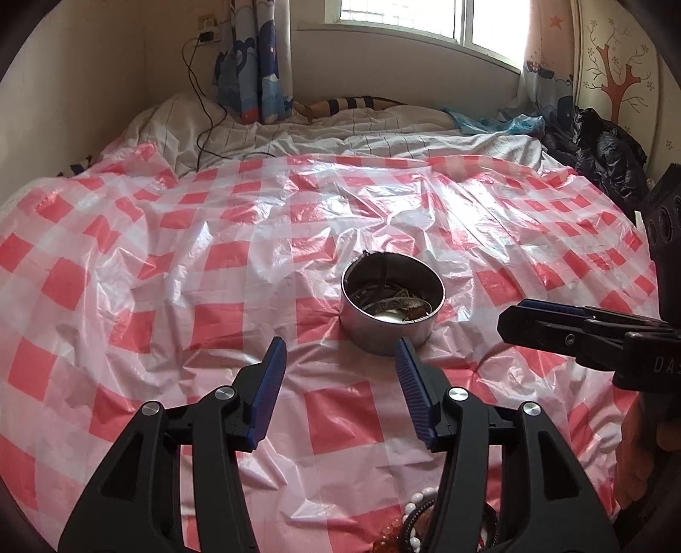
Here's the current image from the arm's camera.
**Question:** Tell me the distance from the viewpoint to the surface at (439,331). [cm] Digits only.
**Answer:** 24.9

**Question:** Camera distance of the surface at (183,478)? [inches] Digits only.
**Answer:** 5.2

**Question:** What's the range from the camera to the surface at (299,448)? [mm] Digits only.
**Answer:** 167

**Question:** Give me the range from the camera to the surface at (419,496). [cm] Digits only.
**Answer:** 13.3

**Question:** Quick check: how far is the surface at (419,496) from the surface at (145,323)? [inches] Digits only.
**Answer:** 12.2

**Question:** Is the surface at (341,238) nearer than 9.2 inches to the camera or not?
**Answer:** No.

